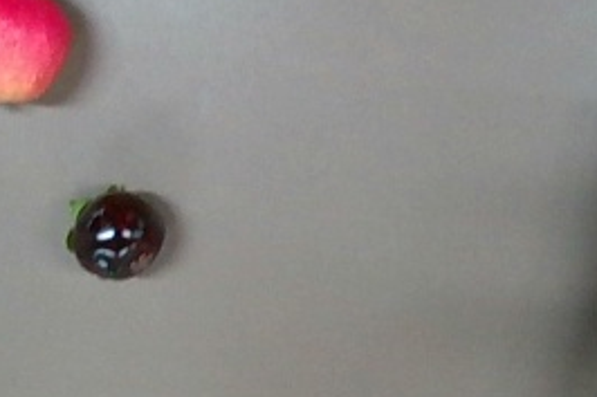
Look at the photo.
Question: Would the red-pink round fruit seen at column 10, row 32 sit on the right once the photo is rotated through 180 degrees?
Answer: yes

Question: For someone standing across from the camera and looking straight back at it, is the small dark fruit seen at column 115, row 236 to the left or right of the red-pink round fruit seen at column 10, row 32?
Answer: left

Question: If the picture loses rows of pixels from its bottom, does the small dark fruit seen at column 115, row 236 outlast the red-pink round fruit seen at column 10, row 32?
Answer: no

